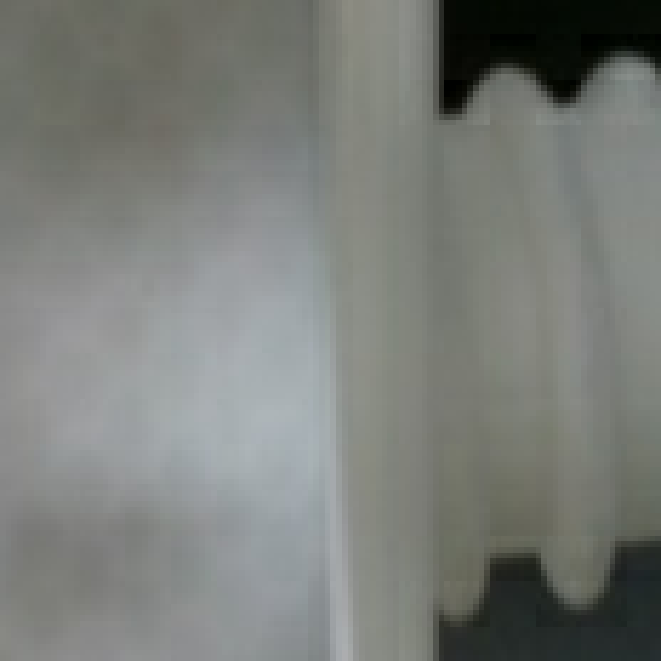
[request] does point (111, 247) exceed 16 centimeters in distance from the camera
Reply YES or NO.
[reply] NO
